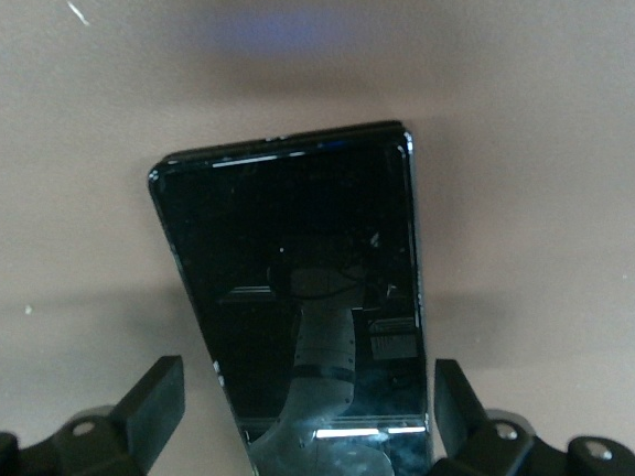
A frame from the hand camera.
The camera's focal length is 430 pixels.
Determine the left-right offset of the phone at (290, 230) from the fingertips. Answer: Left by 0.4 cm.
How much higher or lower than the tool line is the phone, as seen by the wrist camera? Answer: Up by 5.9 cm.
